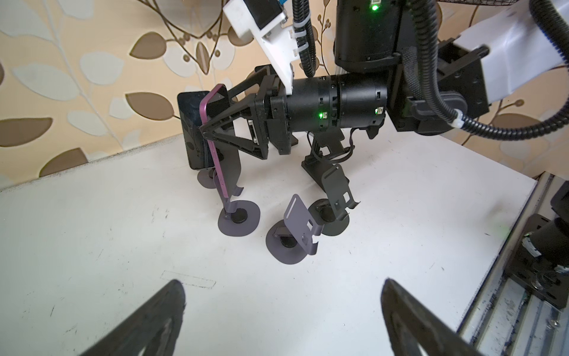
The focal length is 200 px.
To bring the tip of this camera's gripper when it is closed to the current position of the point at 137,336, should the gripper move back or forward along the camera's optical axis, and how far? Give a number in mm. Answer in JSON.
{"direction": "back", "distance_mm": 29}

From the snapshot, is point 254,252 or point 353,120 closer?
point 353,120

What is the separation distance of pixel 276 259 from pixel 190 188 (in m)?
0.252

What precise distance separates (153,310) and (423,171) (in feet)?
1.998

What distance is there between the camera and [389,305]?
0.088 metres

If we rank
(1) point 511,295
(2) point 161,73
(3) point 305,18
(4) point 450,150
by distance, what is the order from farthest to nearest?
(4) point 450,150
(2) point 161,73
(1) point 511,295
(3) point 305,18

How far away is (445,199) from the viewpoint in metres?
0.454

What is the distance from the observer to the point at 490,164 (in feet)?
1.793

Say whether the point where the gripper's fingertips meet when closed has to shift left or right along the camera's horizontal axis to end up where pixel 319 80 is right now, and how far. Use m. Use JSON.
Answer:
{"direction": "right", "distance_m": 0.040}

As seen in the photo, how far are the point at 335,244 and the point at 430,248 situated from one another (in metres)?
0.177

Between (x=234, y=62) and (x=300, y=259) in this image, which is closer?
(x=300, y=259)

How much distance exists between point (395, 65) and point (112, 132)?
65.9 cm

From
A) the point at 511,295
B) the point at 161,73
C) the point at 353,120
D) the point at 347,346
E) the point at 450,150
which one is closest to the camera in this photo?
the point at 353,120

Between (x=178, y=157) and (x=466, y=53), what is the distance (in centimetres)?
57.1

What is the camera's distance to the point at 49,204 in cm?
41.3

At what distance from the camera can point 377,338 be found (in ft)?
0.902

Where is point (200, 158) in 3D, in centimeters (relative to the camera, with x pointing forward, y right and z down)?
(41.7, -17.7, -3.7)

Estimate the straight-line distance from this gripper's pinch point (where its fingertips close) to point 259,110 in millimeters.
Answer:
150

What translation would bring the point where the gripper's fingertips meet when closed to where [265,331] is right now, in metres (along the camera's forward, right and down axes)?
(0.182, -0.025, 0.150)

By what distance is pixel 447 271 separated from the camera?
0.342 metres

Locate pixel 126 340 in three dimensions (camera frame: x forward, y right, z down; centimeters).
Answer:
(6.2, -4.9, 4.7)

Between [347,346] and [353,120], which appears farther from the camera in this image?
[347,346]

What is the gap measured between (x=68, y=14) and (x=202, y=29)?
257 millimetres

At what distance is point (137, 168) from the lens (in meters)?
0.493

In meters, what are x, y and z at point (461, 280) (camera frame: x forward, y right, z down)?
(0.332, 0.298, 0.161)

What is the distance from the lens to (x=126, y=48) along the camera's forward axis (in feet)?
1.504

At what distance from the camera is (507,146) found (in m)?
0.577
